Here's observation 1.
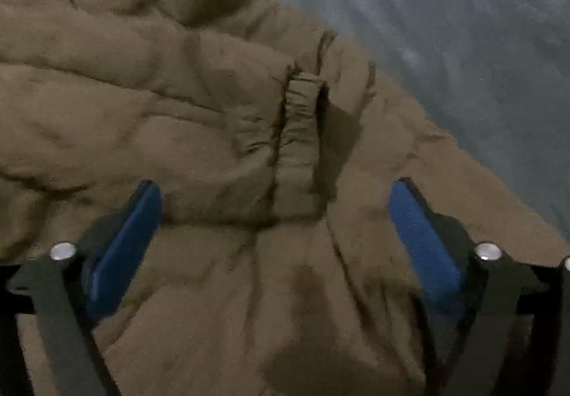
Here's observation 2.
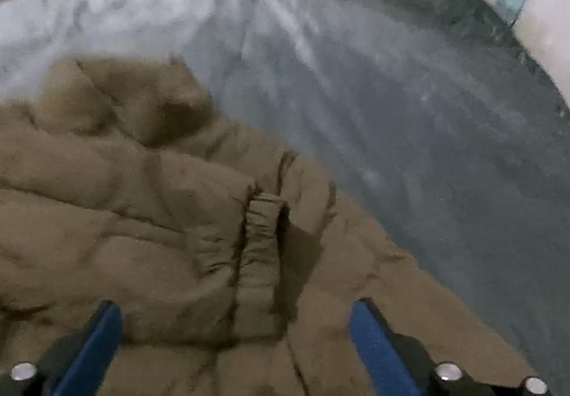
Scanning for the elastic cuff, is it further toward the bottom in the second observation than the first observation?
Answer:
yes
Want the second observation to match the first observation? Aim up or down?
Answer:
down
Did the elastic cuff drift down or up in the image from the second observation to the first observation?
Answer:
up
